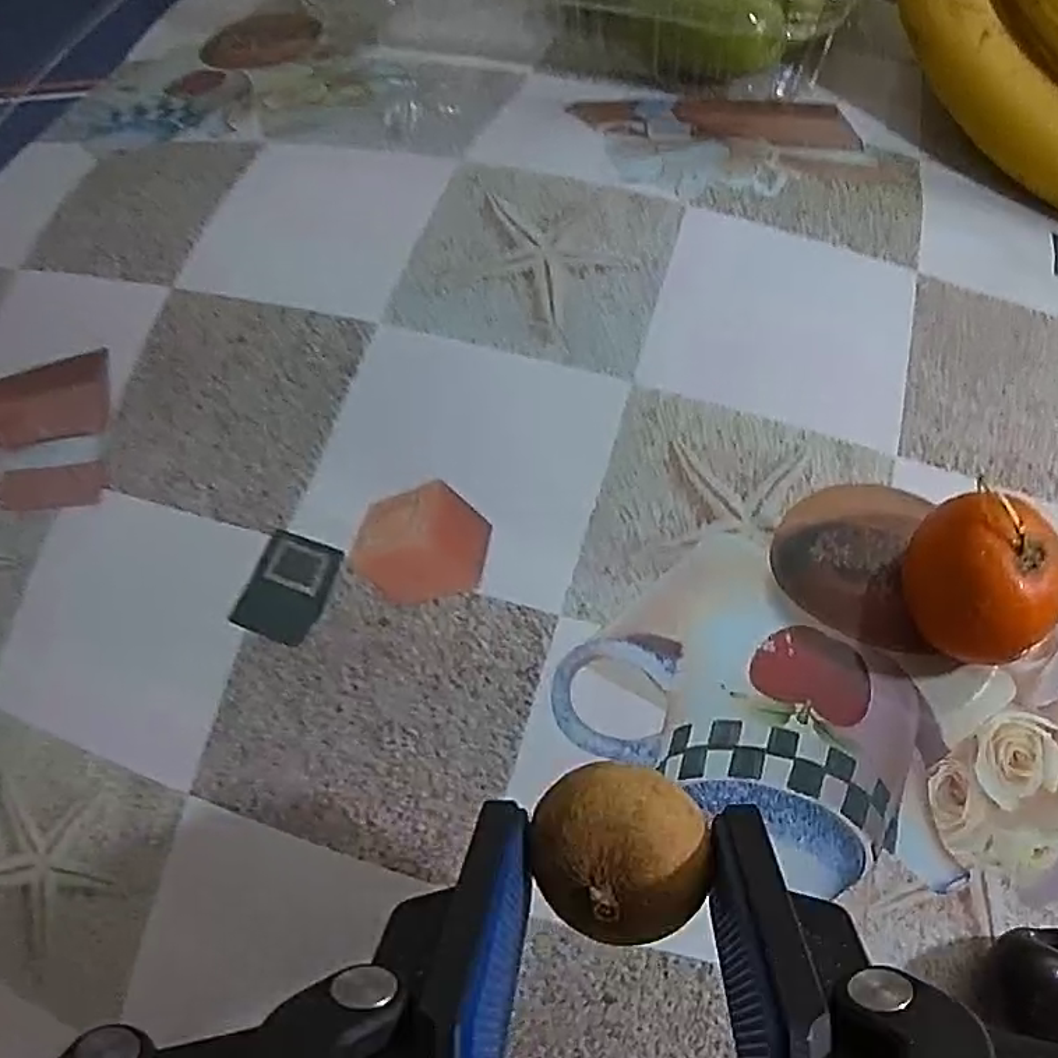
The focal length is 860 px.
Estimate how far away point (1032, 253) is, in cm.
22.5
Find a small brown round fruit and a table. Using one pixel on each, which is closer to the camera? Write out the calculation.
Small brown round fruit: pixel (620, 850), depth ≈ 11.2 cm
Table: pixel (261, 401), depth ≈ 19.9 cm
Compare the depths: 11.2 < 19.9
Closer to the camera: small brown round fruit
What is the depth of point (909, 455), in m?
0.198
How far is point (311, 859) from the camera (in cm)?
16.3
